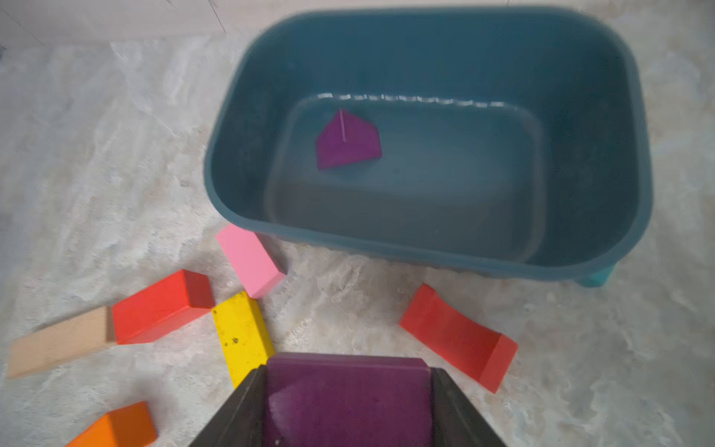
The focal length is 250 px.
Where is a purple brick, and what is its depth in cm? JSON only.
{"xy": [348, 401], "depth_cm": 8.6}
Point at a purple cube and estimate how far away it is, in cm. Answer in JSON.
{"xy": [348, 140], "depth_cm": 19.7}
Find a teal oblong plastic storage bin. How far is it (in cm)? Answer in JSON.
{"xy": [507, 185], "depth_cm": 19.4}
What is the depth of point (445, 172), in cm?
20.4
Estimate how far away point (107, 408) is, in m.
0.196
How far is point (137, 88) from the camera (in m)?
0.300
